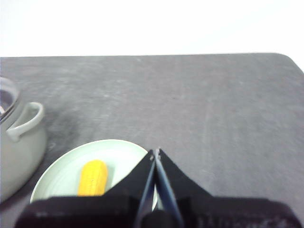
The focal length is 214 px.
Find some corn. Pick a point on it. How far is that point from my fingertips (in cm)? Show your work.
Where the fingertips would meet: pixel (155, 154), depth ≈ 13.4 cm
Corn: pixel (93, 177), depth ≈ 33.4 cm
Forward = object depth − fingertip depth = 33.4 − 13.4 = 20.0 cm
Right of the fingertips ≈ -9.7 cm
Down from the fingertips ≈ 7.4 cm
Total distance = √(forward² + right² + down²) = √(20.0² + (-9.7)² + 7.4²) = 23.4 cm
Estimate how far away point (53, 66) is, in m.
0.759
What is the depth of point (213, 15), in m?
0.697
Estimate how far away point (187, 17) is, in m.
0.708
